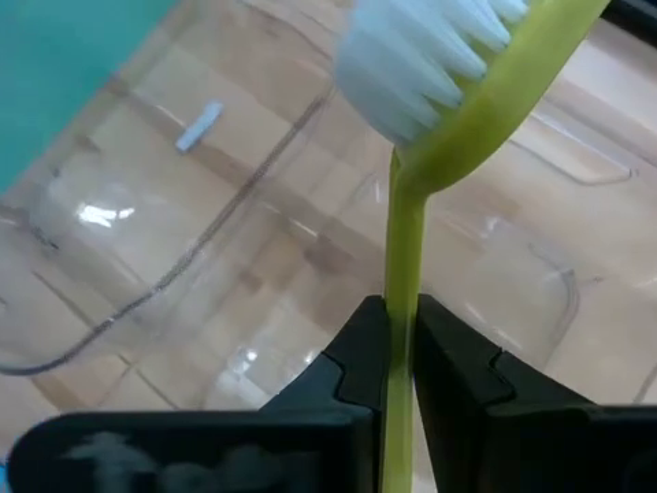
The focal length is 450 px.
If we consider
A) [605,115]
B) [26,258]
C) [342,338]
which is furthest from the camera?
[26,258]

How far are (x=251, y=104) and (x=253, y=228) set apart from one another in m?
0.086

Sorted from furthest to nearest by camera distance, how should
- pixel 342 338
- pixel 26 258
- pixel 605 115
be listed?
pixel 26 258
pixel 605 115
pixel 342 338

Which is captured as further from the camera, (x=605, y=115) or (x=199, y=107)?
(x=199, y=107)

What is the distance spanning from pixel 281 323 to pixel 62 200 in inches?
6.67

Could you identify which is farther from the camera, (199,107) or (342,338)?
(199,107)

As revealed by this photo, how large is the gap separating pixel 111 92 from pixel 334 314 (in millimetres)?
220

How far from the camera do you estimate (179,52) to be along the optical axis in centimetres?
32.1

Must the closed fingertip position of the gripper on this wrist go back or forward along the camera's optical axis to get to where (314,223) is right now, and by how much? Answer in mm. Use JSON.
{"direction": "forward", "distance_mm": 171}

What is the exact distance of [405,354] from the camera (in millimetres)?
97

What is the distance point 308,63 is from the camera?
305mm

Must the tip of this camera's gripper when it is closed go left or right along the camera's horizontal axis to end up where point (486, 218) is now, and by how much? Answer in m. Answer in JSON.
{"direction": "right", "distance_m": 0.077}

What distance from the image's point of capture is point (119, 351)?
10.86 inches

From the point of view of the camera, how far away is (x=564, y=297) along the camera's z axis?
247 millimetres

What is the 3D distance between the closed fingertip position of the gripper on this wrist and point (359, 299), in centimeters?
15.7

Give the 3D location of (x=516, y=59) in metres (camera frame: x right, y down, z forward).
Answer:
(0.035, -0.034, 0.079)

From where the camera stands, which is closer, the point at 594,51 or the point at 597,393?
the point at 597,393

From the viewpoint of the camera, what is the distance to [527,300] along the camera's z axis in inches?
9.82

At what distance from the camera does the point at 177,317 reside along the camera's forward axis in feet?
0.905

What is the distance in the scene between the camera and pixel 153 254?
0.943ft

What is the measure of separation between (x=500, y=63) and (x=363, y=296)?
19.6 centimetres

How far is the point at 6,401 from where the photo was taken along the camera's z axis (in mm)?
279

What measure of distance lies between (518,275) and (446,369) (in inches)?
7.95

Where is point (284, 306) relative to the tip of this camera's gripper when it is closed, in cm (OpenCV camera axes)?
(-4.6, 1.7, 16.2)

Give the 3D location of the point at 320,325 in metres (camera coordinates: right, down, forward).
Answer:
(-0.004, 0.046, 0.264)

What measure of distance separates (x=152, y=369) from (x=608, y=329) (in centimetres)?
26.6

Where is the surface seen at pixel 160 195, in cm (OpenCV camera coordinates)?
(-10.8, -3.3, 29.7)
